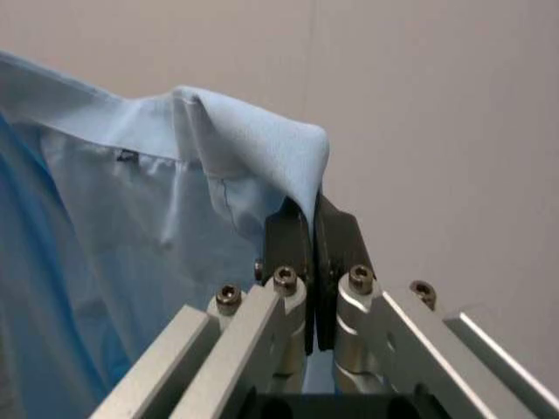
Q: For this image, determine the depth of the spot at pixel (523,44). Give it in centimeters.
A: Approx. 39.1 cm.
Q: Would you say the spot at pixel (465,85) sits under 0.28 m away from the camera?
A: No.
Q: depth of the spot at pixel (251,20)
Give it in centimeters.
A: Approx. 60.1 cm.
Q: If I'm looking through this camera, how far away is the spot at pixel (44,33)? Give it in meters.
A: Approx. 0.861 m.
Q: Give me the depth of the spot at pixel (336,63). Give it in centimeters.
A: Approx. 52.8 cm.
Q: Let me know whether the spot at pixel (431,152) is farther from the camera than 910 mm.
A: No.
